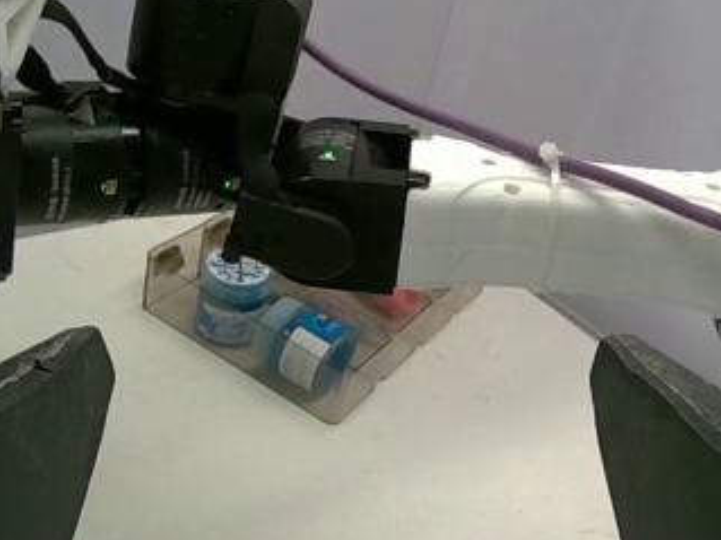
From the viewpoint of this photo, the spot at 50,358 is 13.0 centimeters away.
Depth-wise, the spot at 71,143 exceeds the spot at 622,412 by 22.0 centimeters.
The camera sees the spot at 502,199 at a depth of 38.5 centimeters.
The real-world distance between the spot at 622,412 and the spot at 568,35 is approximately 94.0 centimeters.
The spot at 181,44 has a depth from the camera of 35.1 centimeters.
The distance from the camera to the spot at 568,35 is 100.3 centimeters.
